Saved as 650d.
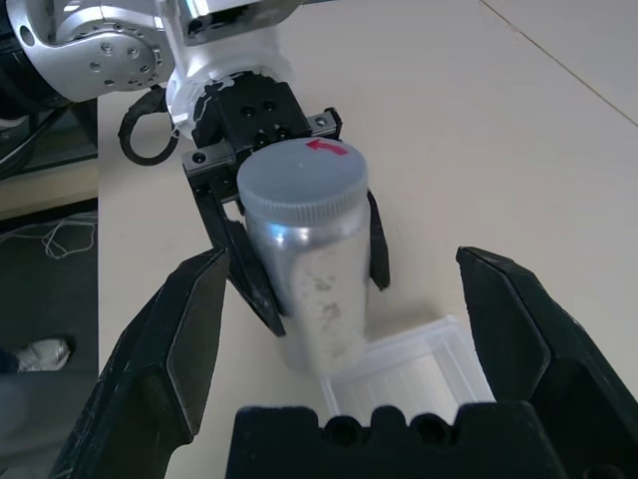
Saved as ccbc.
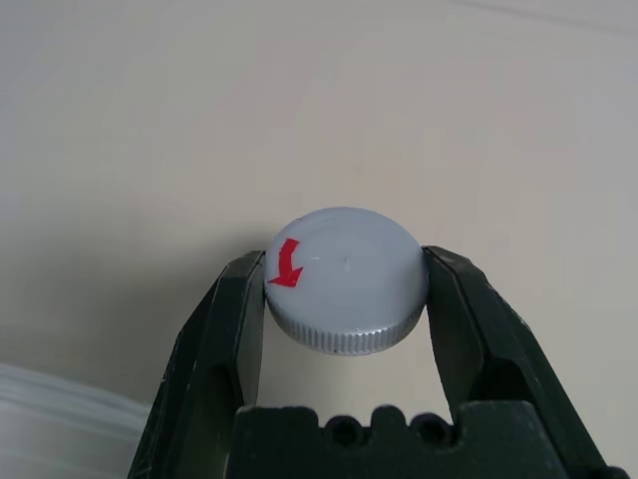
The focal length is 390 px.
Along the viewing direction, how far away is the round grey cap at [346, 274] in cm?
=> About 11.3 centimetres.
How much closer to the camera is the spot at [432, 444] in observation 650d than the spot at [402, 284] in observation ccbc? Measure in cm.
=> 5.1 centimetres.
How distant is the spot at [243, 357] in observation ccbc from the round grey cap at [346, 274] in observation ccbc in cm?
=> About 4.0 centimetres.
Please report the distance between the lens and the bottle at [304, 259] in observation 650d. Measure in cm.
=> About 14.9 centimetres.
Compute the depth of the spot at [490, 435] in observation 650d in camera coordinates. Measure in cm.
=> About 5.7 centimetres.
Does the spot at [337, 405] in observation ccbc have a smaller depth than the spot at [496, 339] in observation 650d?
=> No.
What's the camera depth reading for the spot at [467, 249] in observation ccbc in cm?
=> About 19.4 centimetres.
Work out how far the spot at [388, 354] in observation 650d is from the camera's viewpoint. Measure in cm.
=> About 29.2 centimetres.
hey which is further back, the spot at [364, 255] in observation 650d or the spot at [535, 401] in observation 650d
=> The spot at [364, 255] in observation 650d.
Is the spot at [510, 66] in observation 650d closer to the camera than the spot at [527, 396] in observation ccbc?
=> No.
